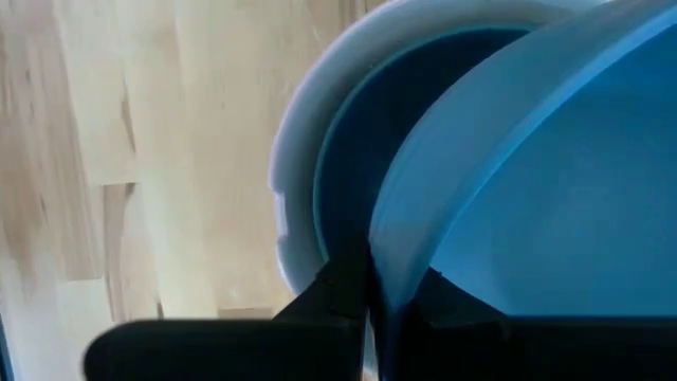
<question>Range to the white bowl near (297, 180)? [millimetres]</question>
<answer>150 millimetres</answer>
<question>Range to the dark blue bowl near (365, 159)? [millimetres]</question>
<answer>155 millimetres</answer>
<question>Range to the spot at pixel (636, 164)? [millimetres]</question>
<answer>124 millimetres</answer>
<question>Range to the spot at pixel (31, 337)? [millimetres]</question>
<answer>280 millimetres</answer>
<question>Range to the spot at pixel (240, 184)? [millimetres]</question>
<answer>245 millimetres</answer>
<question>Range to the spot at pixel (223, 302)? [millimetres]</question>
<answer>257 millimetres</answer>
